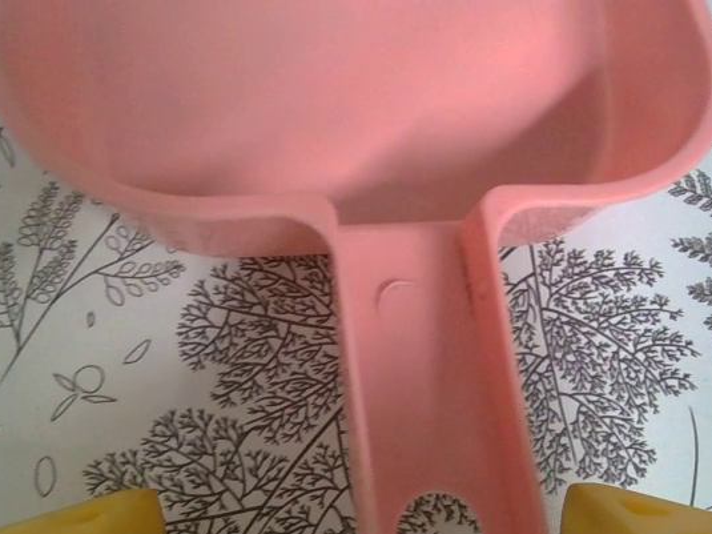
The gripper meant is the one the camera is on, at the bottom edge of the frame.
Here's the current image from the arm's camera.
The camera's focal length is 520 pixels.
How far left or right of the fingertips is the pink plastic dustpan near <322, 107>?
Answer: Left 0.9 centimeters
How far do you have to raise or lower the gripper, in its own frame, to point straight at the pink plastic dustpan near <322, 107>?
Answer: Up 6.4 centimeters
How much reach is still needed along the approach axis to get level with the pink plastic dustpan near <322, 107>?
Answer: 6.0 centimeters
